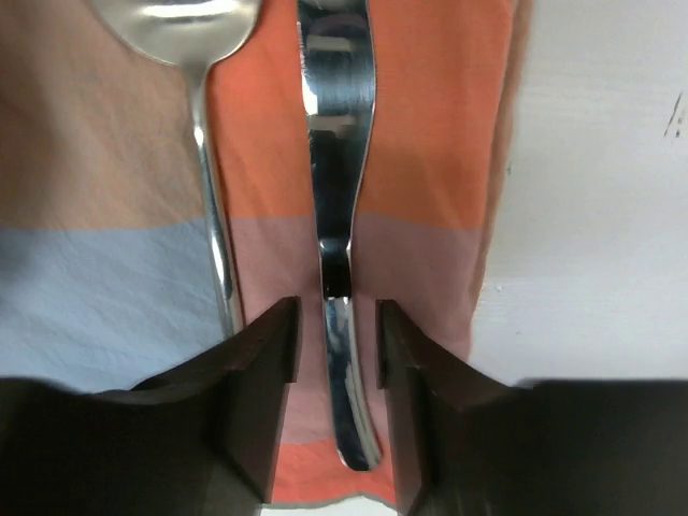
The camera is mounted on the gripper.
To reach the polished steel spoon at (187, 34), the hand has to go left.
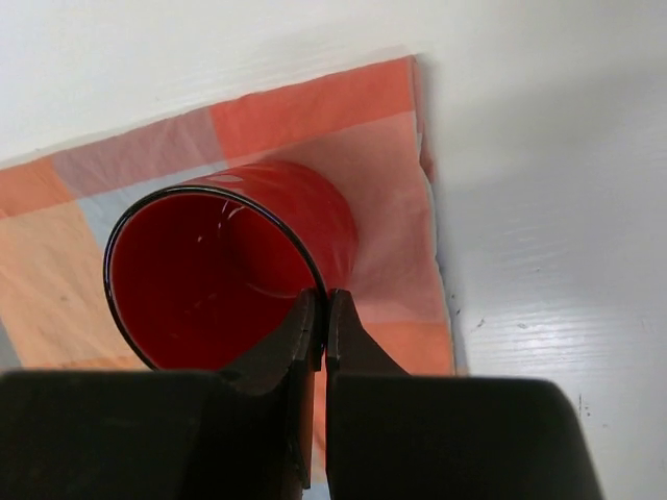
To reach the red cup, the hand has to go left.
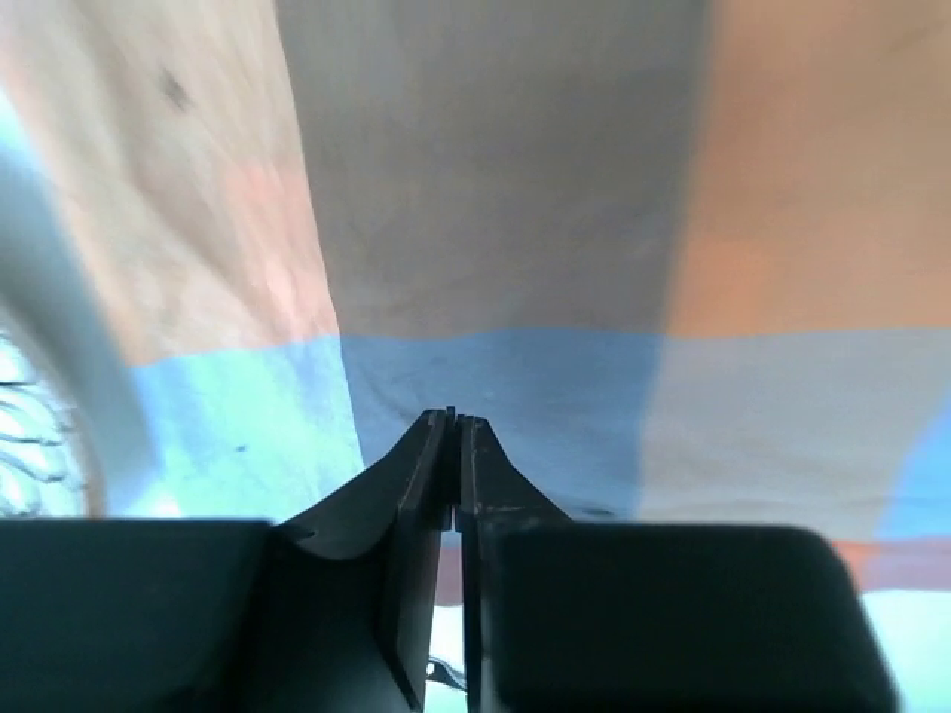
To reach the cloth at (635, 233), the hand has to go right.
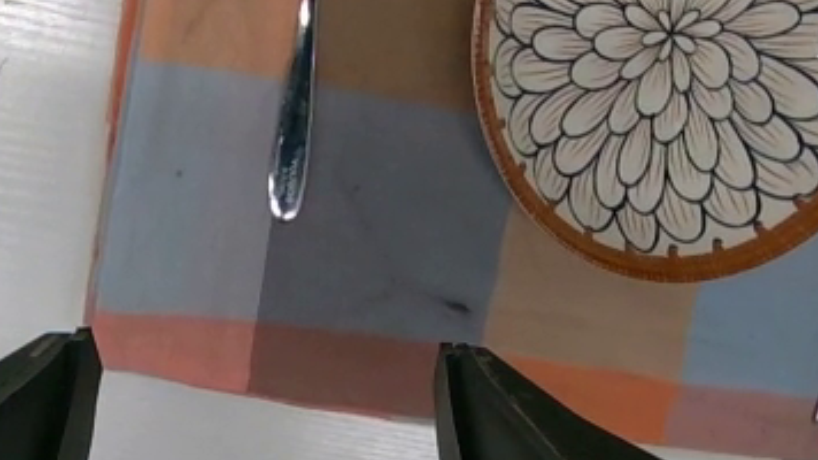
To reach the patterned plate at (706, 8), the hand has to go right.
